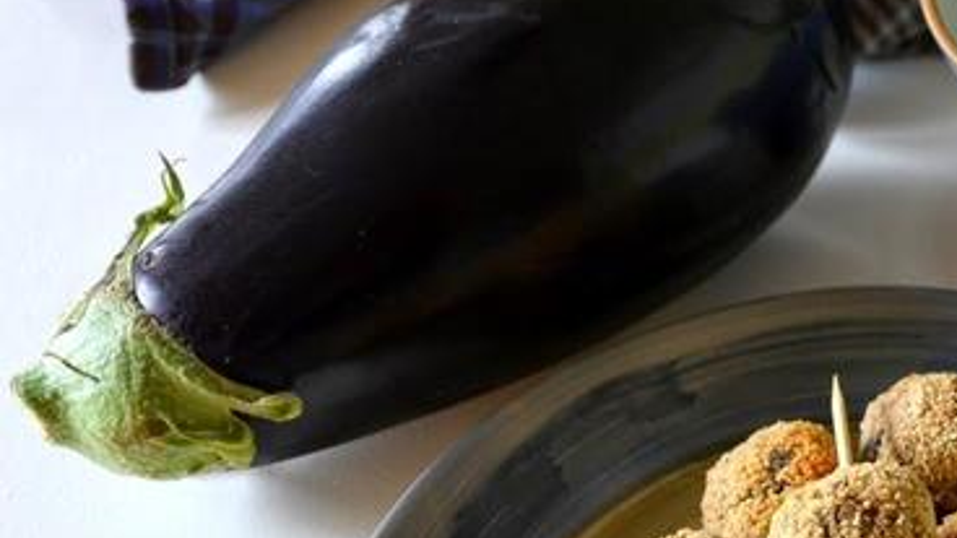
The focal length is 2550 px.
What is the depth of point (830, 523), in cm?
53.7
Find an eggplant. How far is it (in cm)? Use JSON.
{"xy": [461, 193], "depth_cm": 61.5}
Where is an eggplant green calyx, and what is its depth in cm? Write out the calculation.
Pixel: (141, 380)
Edge pixels: (84, 297), (206, 469)
Apparent span = sqrt((206 - 84)^2 + (469 - 297)^2) = 211 px
True span: about 5.0 cm
Distance from the camera = focal length * true span / apparent span = 2550 * 5.0 / 211 = 60.4 cm
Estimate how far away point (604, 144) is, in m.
0.627
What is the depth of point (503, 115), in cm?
62.1
